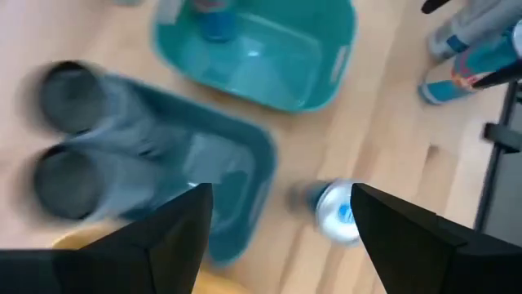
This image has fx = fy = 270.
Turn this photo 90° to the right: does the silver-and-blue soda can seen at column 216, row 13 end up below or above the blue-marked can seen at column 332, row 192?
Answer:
above
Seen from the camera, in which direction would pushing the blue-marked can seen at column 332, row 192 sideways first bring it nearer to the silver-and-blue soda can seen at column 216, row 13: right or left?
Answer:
left
